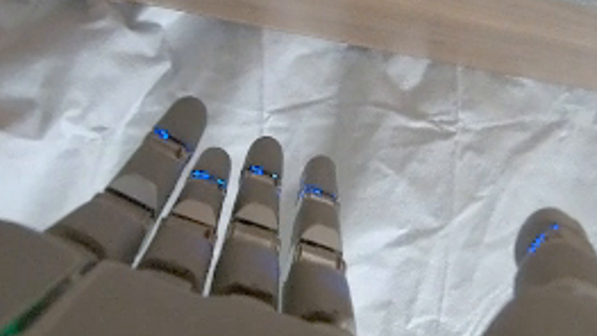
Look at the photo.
How far does the surface at <436, 212> sit from the surface at <203, 57>?
11.1 inches

is the surface at <96, 137> closer than 9 inches to the camera
(yes/no)
no

Q: distance between the surface at <96, 137> and the surface at <466, 314>?
16.1 inches

